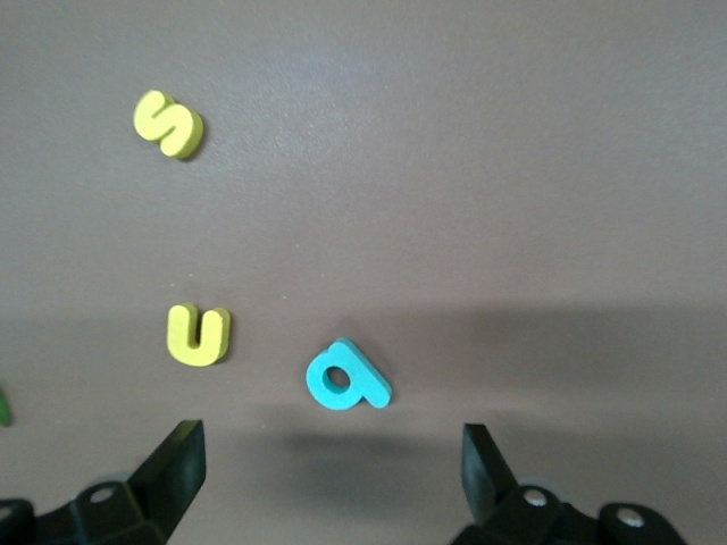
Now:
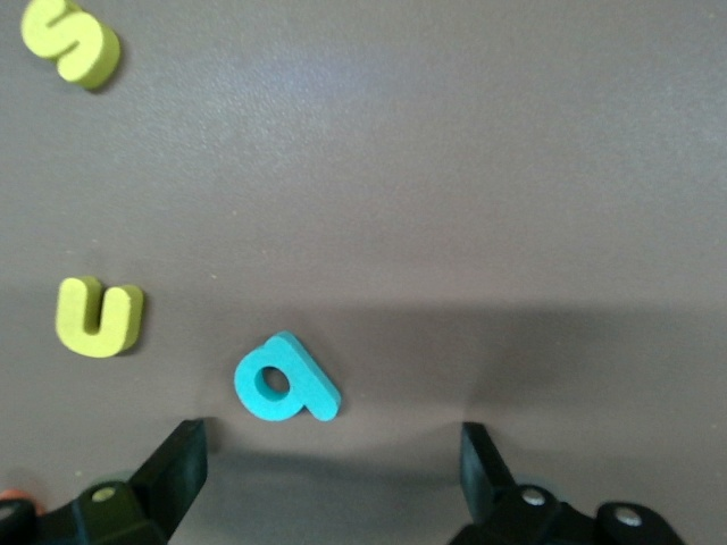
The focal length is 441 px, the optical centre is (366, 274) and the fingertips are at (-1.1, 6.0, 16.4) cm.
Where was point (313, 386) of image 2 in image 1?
[369, 380]
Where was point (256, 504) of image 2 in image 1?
[325, 477]
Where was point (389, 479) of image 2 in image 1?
[435, 455]
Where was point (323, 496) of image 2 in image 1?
[381, 470]
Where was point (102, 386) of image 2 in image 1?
[202, 389]
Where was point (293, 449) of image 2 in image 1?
[356, 431]
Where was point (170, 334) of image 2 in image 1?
[253, 345]
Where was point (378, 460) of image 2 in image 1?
[425, 439]
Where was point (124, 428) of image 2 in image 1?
[220, 421]
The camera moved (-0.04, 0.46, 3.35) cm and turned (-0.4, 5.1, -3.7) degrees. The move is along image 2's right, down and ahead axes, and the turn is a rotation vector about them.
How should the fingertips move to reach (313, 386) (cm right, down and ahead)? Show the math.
In image 1: (369, 380)
Lens distortion: small
With the camera's turn undone = (369, 380) rotated by (0.4, -5.1, 3.7) degrees = (323, 376)
Parallax in x = 323 - 313 = 10 px
Pixels from centre = 323 - 366 = -43 px
Depth = (focal length * move right - pixels from centre * move ahead) / parallax = (441 * (-0.04) - (-43) * 3.35) / 10 = (-17.64 - (-144.05)) / 10 = 126.41 / 10 = 12.6 cm
Right of the camera = (x - centre x) * depth / focal length = (313 - 366) * 12.6 / 441 = -1.5 cm
Down from the camera = (y - centre y) * depth / focal length = (386 - 274) * 12.6 / 441 = 3.2 cm
From the fingertips = (right, down, depth) - fingertips = (-1.5, 3.2, 12.6) - (-1.1, 6.0, 16.4) = (-0.4, -2.8, -3.8) cm
Would the fingertips close on that exact spot? no
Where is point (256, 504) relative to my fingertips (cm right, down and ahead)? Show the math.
In image 1: (325, 477)
Lens distortion: small
With the camera's turn undone = (325, 477) rotated by (0.4, -5.1, 3.7) degrees = (272, 472)
Parallax in y = 472 - 504 = -32 px
Pixels from centre = 472 - 274 = 198 px
Depth = (focal length * move down - pixels from centre * move ahead) / parallax = (441 * 0.46 - 198 * 3.35) / (-32) = (202.86 - 663.3) / (-32) = -460.44 / (-32) = 14.4 cm
Right of the camera = (x - centre x) * depth / focal length = (256 - 366) * 14.4 / 441 = -3.6 cm
Down from the camera = (y - centre y) * depth / focal length = (504 - 274) * 14.4 / 441 = 7.5 cm
From the fingertips = (right, down, depth) - fingertips = (-3.6, 7.5, 14.4) - (-1.1, 6.0, 16.4) = (-2.5, 1.5, -2.0) cm
Would the fingertips close on that exact spot? maybe
